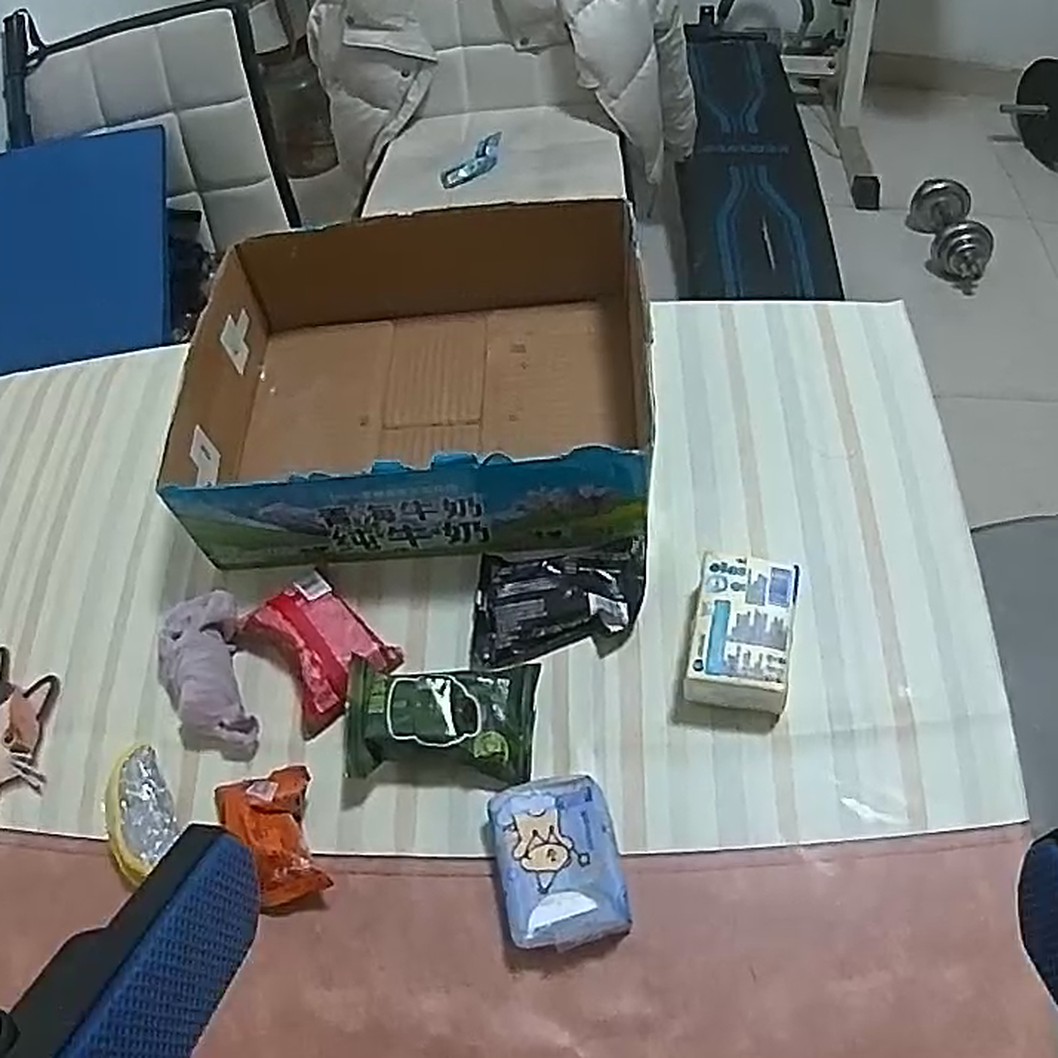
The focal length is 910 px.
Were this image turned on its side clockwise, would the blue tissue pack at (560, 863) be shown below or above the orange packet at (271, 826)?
Below.
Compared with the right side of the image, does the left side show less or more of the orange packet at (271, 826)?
More.
